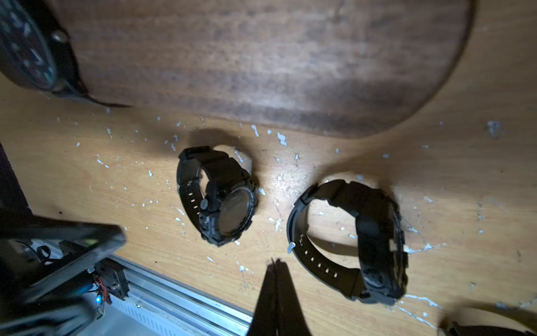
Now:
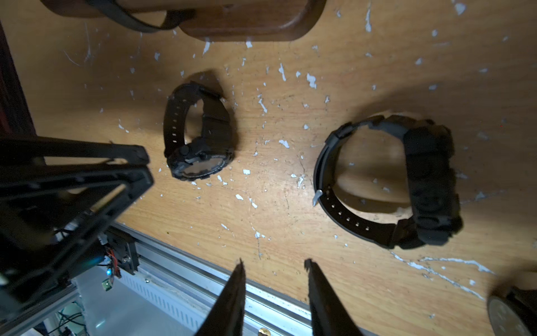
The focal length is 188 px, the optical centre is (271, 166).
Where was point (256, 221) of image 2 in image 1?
[240, 256]
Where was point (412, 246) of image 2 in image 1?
[368, 302]
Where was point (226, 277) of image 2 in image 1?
[215, 304]
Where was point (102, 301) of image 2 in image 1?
[94, 323]
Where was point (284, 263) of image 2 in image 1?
hidden
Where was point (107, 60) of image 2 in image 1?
hidden
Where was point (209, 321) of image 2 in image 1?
on the gripper
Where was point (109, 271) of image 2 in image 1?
[99, 298]
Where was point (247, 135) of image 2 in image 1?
hidden
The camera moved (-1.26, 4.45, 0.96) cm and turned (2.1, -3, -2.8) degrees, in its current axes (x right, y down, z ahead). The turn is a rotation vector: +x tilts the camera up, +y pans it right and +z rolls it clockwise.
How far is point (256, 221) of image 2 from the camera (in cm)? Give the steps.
In image 1: (240, 256)
Lens distortion: small, but non-square pixels can throw off triangulation
Depth ~ 19.2 cm
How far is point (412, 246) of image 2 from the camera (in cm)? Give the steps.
In image 1: (368, 302)
Lens distortion: small, but non-square pixels can throw off triangulation
Depth ~ 9.8 cm
